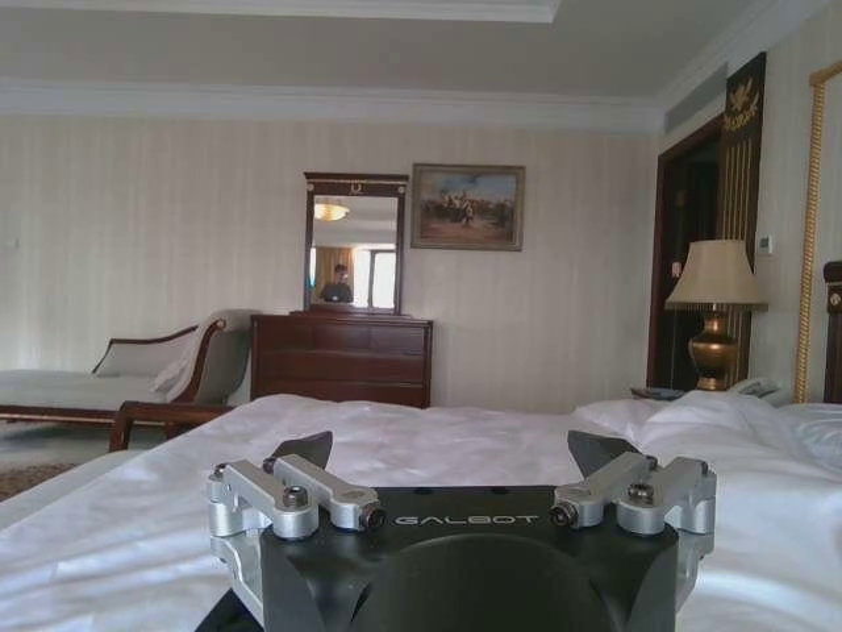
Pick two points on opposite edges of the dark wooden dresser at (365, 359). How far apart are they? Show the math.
Real size ~ 112.9 cm
Edge pixels: (252, 354), (431, 363)
Size in the image = sqrt((431 - 252)**2 + (363 - 354)**2) = 179 px
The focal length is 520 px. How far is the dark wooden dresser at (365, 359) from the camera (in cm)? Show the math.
Distance from the camera = focal length * real size / size in the image = 520 * 112.9 / 179 = 328.0 cm
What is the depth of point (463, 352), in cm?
373.3
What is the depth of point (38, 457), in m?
2.95
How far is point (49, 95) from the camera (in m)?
3.72
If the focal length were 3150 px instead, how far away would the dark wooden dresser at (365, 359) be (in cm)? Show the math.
Distance from the camera = focal length * real size / size in the image = 3150 * 112.9 / 179 = 1986.8 cm
